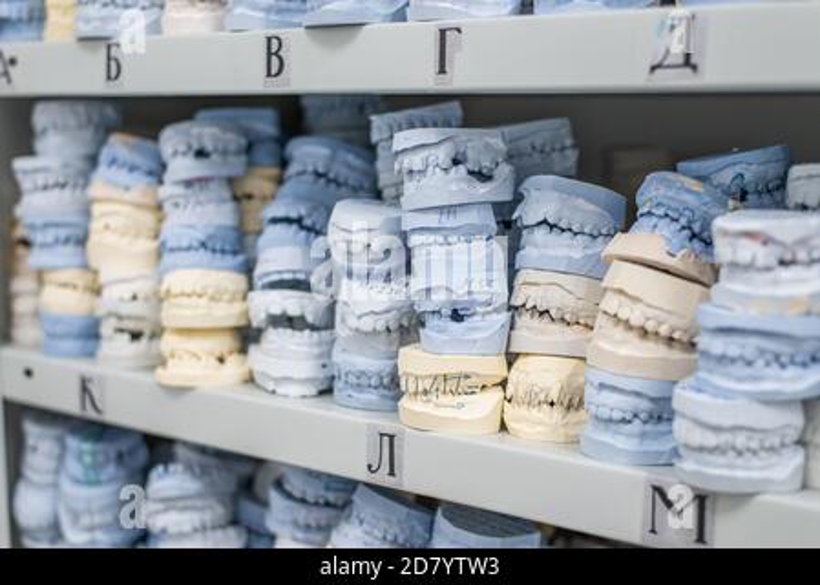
Query: How far does the stack of dental casts located at (455, 278) extend at its longest? Give it in centimeters.
Result: 17.4
Query: The dental plaster cast located at (736, 441) length? Give it in centimeters.
Result: 6.9
Query: Looking at the stack of dental casts located at (455, 278), how wide is it? Give it in centimeters.
Result: 5.5
Query: From this vantage point, how far off is the beige plaster model located at (452, 392)? Give it in centimeters.
Result: 92.7
